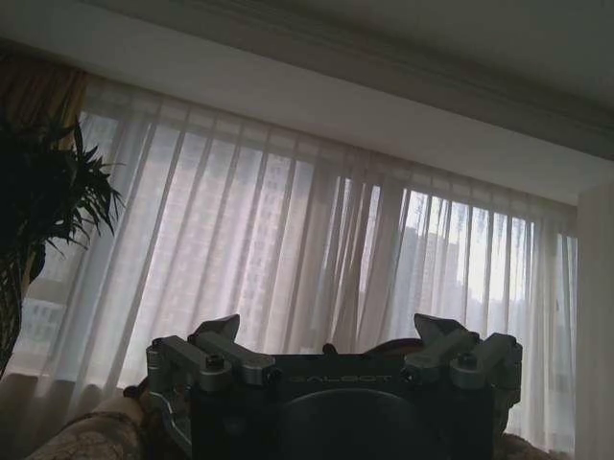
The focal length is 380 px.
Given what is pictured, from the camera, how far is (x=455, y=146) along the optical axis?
2.29 metres

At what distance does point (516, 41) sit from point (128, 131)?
226.6cm

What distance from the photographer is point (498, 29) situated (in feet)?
5.46

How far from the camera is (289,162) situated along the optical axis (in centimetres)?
264.3

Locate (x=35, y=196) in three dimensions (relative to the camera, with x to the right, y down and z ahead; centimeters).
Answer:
(-111.5, -15.0, 153.1)

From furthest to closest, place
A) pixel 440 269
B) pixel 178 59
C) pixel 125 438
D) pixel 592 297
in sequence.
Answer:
pixel 440 269
pixel 592 297
pixel 178 59
pixel 125 438

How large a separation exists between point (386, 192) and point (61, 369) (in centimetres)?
234.5

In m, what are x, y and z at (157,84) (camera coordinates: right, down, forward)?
(-0.910, -0.899, 2.266)

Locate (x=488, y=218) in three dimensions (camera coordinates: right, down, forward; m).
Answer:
(1.394, -0.115, 2.920)

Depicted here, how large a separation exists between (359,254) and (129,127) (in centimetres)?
175.0

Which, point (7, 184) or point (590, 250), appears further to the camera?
point (590, 250)

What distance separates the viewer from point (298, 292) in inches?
97.94

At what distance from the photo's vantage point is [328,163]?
2704mm

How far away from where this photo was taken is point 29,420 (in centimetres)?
206.1

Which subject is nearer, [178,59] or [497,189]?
[178,59]

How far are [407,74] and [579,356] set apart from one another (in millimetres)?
1950

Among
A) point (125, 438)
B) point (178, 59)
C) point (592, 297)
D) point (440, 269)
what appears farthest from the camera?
point (440, 269)

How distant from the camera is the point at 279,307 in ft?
8.02

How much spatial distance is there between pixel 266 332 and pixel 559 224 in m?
2.50

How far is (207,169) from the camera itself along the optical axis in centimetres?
251.2

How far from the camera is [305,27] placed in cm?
178.9

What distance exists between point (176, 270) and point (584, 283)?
8.313 feet

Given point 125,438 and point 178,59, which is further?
point 178,59
